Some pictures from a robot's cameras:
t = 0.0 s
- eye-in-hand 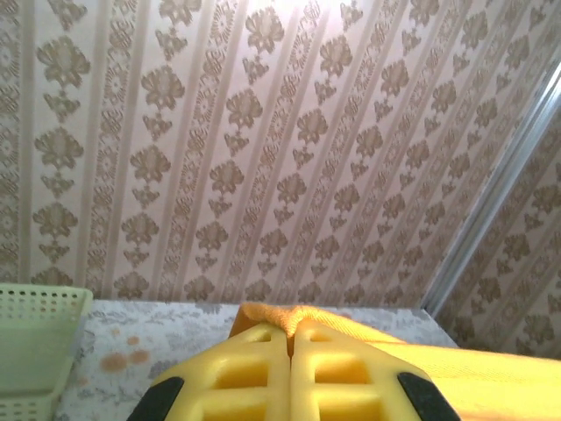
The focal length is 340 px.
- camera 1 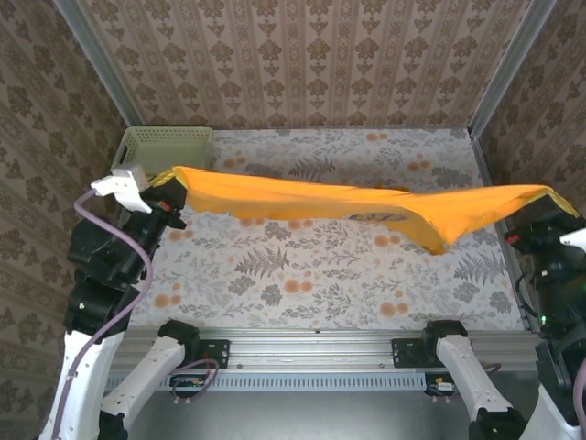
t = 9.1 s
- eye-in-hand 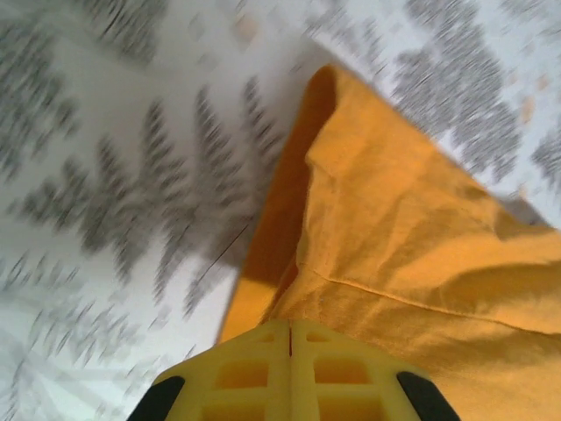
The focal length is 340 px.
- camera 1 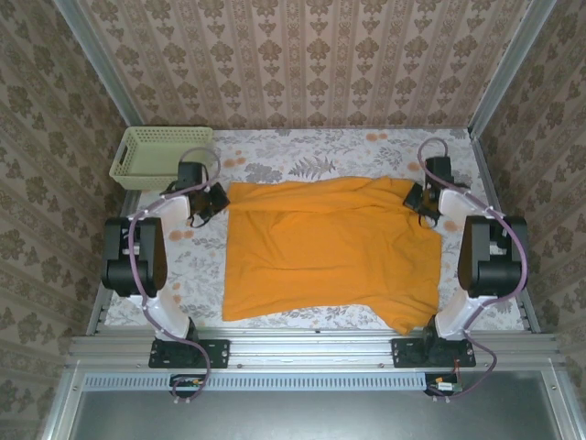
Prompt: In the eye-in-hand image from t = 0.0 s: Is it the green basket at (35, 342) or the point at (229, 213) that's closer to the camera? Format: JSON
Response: {"value": "green basket at (35, 342)"}

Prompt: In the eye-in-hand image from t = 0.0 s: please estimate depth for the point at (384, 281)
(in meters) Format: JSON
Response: {"value_m": 0.955}

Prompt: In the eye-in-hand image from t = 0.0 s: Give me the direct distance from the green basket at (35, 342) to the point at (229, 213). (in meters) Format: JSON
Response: {"value_m": 0.391}

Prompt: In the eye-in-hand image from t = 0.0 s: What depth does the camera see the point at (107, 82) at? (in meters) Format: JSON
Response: {"value_m": 0.533}

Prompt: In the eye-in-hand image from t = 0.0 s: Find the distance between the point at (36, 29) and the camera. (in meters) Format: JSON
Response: {"value_m": 0.476}

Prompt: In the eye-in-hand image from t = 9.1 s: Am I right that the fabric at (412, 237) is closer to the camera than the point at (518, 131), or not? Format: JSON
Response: {"value": true}

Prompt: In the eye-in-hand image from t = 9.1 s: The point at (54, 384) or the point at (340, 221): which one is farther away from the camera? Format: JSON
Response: {"value": "point at (340, 221)"}

